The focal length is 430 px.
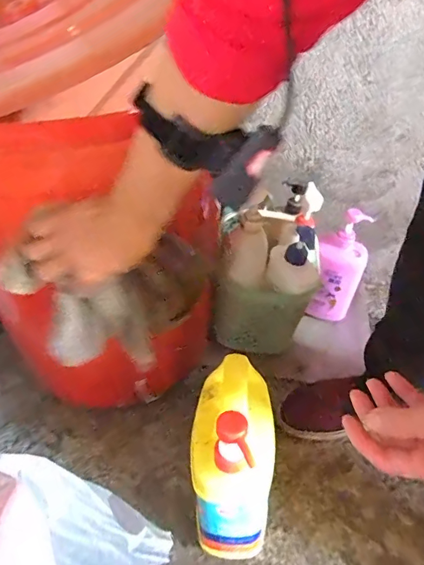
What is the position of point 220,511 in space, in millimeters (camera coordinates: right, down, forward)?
(9, 237, 444)

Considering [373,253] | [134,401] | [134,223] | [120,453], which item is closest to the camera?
[134,223]

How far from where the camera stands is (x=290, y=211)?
82.6 centimetres

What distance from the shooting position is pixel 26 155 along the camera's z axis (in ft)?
1.244

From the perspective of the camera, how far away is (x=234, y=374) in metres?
0.484

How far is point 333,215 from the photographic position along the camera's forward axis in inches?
35.27

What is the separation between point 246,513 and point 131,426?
0.288m

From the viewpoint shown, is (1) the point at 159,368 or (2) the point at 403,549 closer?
(2) the point at 403,549

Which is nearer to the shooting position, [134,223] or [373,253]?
[134,223]

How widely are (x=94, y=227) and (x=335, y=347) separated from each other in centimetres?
58.3

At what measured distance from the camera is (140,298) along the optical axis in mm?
501

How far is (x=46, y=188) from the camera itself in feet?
1.339

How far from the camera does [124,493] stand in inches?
23.60

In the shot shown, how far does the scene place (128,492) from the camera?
0.601m

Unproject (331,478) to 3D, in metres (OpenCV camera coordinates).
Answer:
(0.174, 0.285, 0.624)

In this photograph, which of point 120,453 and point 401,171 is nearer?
point 120,453

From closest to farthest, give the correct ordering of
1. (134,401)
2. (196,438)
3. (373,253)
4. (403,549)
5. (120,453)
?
(196,438) → (403,549) → (120,453) → (134,401) → (373,253)

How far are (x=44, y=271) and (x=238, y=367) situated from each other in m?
0.232

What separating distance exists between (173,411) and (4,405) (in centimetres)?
29.2

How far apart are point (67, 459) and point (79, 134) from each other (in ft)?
1.595

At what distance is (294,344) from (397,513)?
0.314 metres

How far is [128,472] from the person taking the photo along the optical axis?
0.624 metres

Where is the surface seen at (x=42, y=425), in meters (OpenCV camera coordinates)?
(-0.274, 0.232, 0.693)
